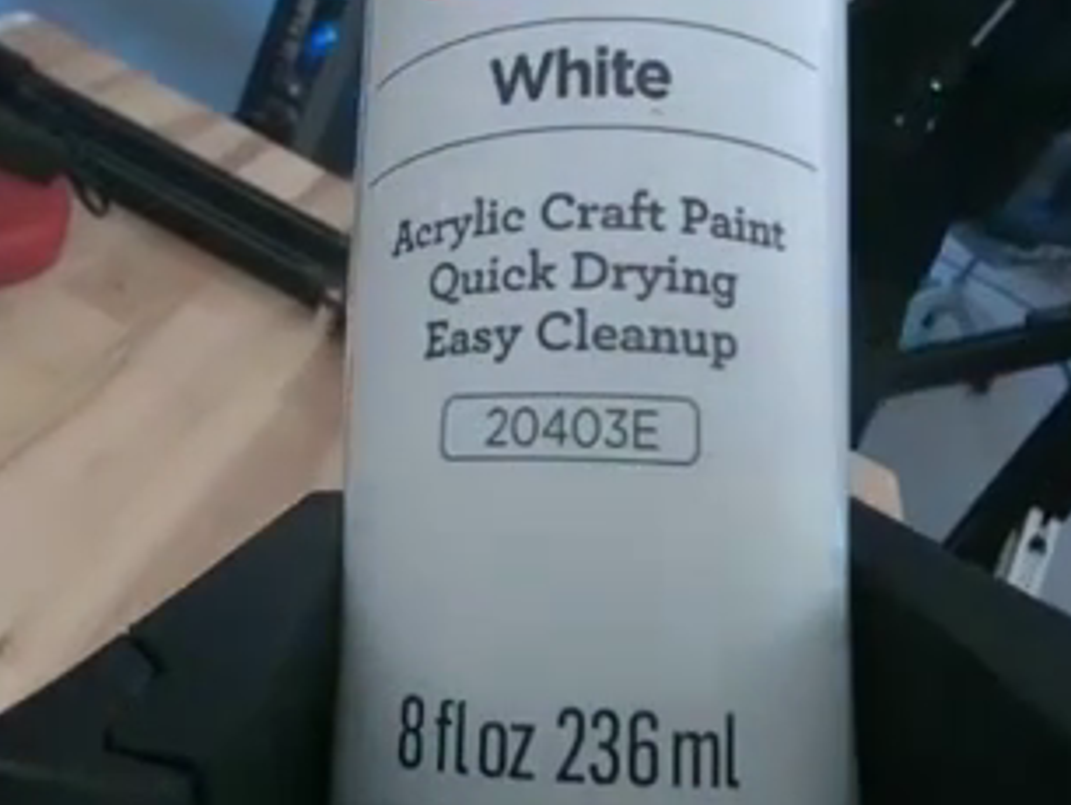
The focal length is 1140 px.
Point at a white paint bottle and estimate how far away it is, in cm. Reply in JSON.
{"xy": [589, 799], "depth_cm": 7.6}
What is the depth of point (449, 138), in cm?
9.1
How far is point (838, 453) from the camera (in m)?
0.089
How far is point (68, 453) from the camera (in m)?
0.516
